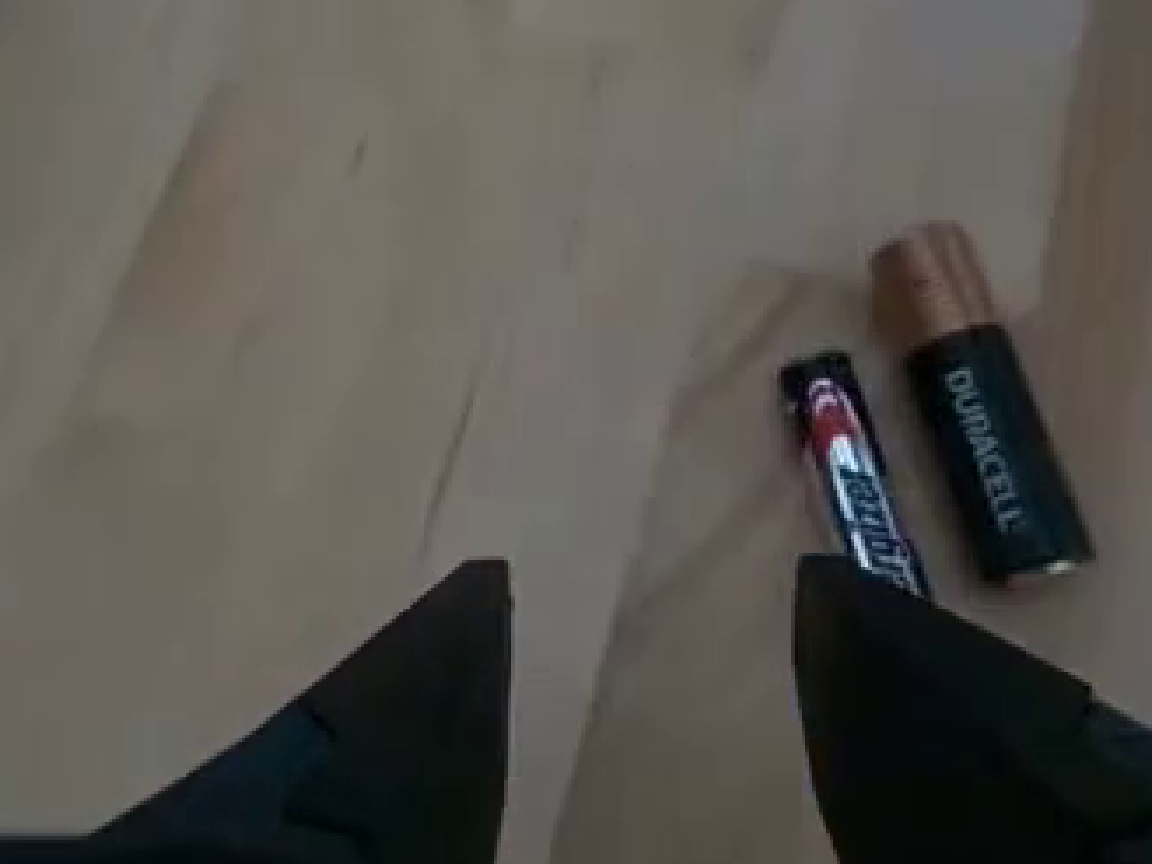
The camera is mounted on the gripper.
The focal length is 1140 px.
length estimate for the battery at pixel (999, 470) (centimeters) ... 4.8
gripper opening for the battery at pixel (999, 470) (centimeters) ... 1.3
